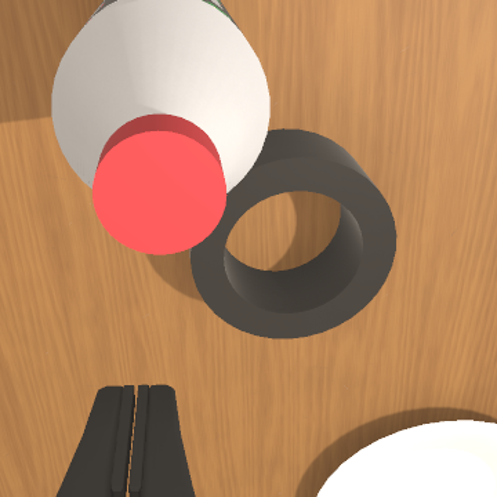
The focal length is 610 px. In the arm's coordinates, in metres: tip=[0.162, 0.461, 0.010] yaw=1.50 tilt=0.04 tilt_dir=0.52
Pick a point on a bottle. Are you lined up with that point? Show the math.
Bottle: pixel (159, 153)
Going straight down, the gripper lands at: (148, 210)
Offset right in the image ≈ 0.005 m
Offset up in the image ≈ 0.033 m
Image right, in the arm's axes = (cos(yaw), sin(yaw)) = (cos(1.50), sin(1.50)) = (0.071, 0.997)
Image up, in the arm's axes = (-sin(yaw), cos(yaw)) = (-0.997, 0.071)
Move = offset right × image right + offset up × image up = 0.005 × (0.071, 0.997) + 0.033 × (-0.997, 0.071) = (-0.033, 0.007) m
New position = tip + move = (0.162, 0.461) + (-0.033, 0.007) = (0.129, 0.468) m
Length of the move = √((-0.033)² + 0.007²) = 0.034 m
Lined up (within 0.02 m)? 0.034 ≥ 0.02, so no
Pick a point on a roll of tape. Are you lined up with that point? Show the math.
Roll of tape: pixel (319, 279)
Going straight down, the gripper lands at: (148, 210)
Offset right in the image ≈ 0.093 m
Offset up in the image ≈ -0.116 m
Image right, in the arm's axes = (cos(yaw), sin(yaw)) = (cos(1.50), sin(1.50)) = (0.071, 0.997)
Image up, in the arm's axes = (-sin(yaw), cos(yaw)) = (-0.997, 0.071)
Move = offset right × image right + offset up × image up = 0.093 × (0.071, 0.997) + (-0.116) × (-0.997, 0.071) = (0.122, 0.084) m
New position = tip + move = (0.162, 0.461) + (0.122, 0.084) = (0.284, 0.545) m
Length of the move = √(0.122² + 0.084²) = 0.148 m
Lined up (within 0.02 m)? 0.148 ≥ 0.02, so no
